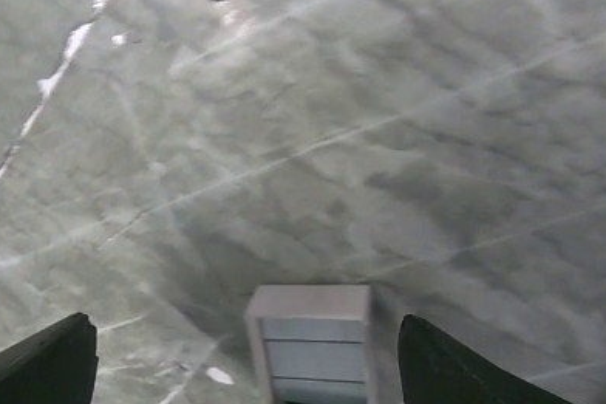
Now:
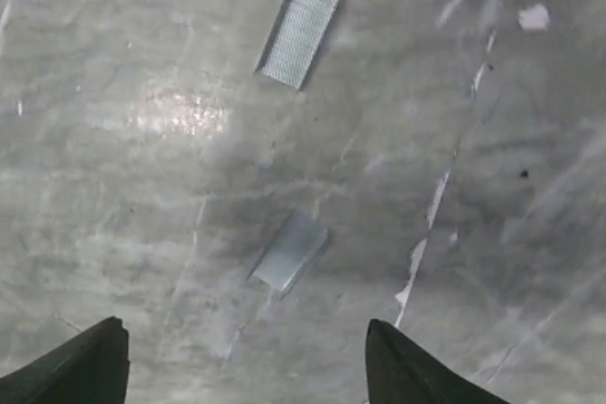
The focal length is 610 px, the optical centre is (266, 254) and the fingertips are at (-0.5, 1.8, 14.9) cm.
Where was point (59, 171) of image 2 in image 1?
out of view
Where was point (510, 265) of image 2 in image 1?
[169, 108]
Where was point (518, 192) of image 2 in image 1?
[203, 19]
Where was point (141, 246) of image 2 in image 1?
out of view
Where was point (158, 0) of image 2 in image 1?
out of view
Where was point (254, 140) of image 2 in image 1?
out of view
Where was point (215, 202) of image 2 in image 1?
out of view
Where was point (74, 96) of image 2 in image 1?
out of view
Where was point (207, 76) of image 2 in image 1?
out of view
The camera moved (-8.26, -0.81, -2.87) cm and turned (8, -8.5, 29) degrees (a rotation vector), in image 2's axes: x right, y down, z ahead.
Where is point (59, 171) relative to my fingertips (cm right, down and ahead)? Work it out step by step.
In image 1: out of view, so can't triangulate
Depth ≈ 18.7 cm
Right of the camera = (x - centre x) · depth / focal length = (59 - 266) · 18.7 / 610 = -6.3 cm
Down from the camera = (y - centre y) · depth / focal length = (171 - 254) · 18.7 / 610 = -2.5 cm
Offset = (right, down, depth) - fingertips = (-6.3, -2.5, 18.7) - (-0.5, 1.8, 14.9) = (-5.8, -4.3, 3.8) cm
Between the fingers? no
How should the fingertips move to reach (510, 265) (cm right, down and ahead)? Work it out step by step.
In image 1: (169, 108)
Lens distortion: small
With the camera's turn undone = (169, 108) rotated by (-8, 8.5, -29) degrees = (222, 235)
Disparity in x = 222 - 510 = -288 px
Pixels from centre = 222 - 266 = -44 px
Depth = (focal length · move right - pixels from centre · move ahead) / disparity = (610 · (-8.26) - (-44) · (-2.87)) / (-288) = (-5038.6 - 126.28) / (-288) = -5164.88 / (-288) = 17.9 cm
Right of the camera = (x - centre x) · depth / focal length = (510 - 266) · 17.9 / 610 = 7.2 cm
Down from the camera = (y - centre y) · depth / focal length = (265 - 254) · 17.9 / 610 = 0.3 cm
Offset = (right, down, depth) - fingertips = (7.2, 0.3, 17.9) - (-0.5, 1.8, 14.9) = (7.7, -1.5, 3.0) cm
Between the fingers? no
